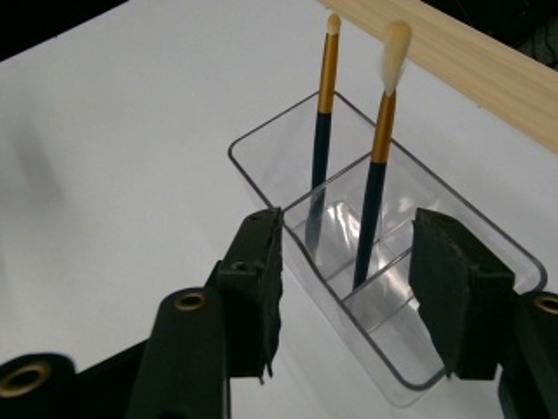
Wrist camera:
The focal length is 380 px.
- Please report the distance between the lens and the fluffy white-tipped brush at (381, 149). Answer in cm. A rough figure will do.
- Roughly 16 centimeters.
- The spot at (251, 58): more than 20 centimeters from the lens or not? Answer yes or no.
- Yes
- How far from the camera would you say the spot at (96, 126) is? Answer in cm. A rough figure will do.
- The depth is 38 centimeters.
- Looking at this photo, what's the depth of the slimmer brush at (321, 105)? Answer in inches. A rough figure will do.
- About 7 inches from the camera.
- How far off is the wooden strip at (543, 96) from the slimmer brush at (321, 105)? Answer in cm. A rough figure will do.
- 26 centimeters or so.
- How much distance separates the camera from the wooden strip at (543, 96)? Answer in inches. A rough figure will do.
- Depth: 13 inches.
